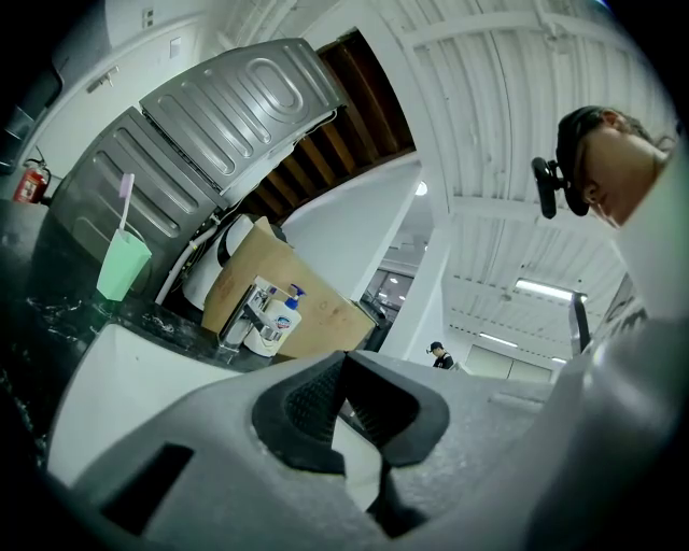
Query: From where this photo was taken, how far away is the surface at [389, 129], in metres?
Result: 1.243
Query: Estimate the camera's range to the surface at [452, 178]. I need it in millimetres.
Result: 1513
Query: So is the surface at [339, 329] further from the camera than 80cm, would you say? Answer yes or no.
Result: no
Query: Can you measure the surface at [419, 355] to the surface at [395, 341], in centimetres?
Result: 408.2
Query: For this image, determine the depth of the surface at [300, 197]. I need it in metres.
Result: 1.945
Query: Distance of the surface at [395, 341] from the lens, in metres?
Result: 1.492
